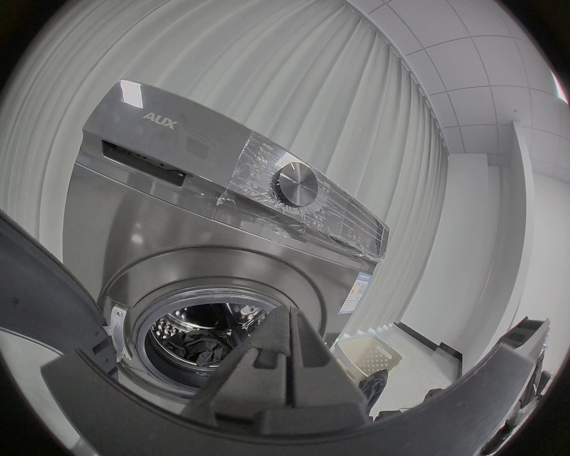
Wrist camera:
(1) between the spot at (409, 144) and the spot at (195, 337) which is further from camera
Solution: The spot at (409, 144).
(2) The spot at (365, 302) or the spot at (301, 181): which one is nearer the camera?
Solution: The spot at (301, 181).
(3) Checking: how far is the spot at (195, 337) from the spot at (409, 144)? (in meters)
Solution: ~1.847 m.
(4) what depth is the spot at (160, 126) at
(in meters)
Solution: ~0.123 m.
(5) From the camera, how far is the spot at (291, 291)? (in meters)
Solution: ~0.256 m.
